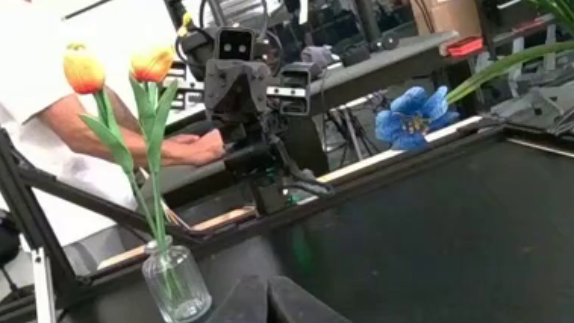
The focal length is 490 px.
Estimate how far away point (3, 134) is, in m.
0.72
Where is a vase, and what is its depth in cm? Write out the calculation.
Pixel: (173, 275)
Edge pixels: (160, 246), (191, 320)
Apparent size = sqrt((191 - 160)^2 + (320 - 246)^2) = 80 px
True size ≈ 9.3 cm
Depth = focal length * true size / apparent size = 490 * 9.3 / 80 = 57.0 cm
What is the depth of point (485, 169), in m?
0.66
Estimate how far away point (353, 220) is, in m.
0.67
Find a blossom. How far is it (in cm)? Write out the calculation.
Pixel: (418, 114)
Edge pixels: (400, 97), (427, 132)
Apparent size = sqrt((427 - 400)^2 + (132 - 97)^2) = 44 px
True size ≈ 2.1 cm
Depth = focal length * true size / apparent size = 490 * 2.1 / 44 = 23.4 cm
